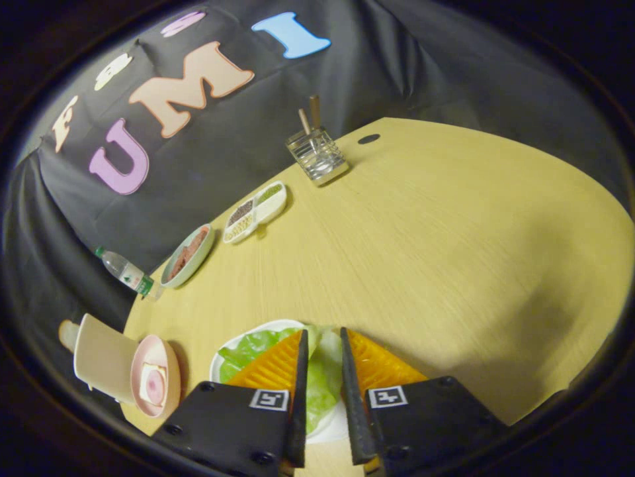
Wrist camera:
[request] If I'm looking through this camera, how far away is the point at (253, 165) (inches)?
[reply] 26.6 inches.
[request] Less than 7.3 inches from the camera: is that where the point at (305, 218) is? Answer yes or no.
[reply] No.
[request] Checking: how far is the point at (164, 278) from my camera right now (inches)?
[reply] 18.1 inches.
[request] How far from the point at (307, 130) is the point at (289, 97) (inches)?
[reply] 12.3 inches.
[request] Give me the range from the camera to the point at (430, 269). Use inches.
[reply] 6.1 inches.
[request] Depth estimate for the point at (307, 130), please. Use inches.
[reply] 15.6 inches.
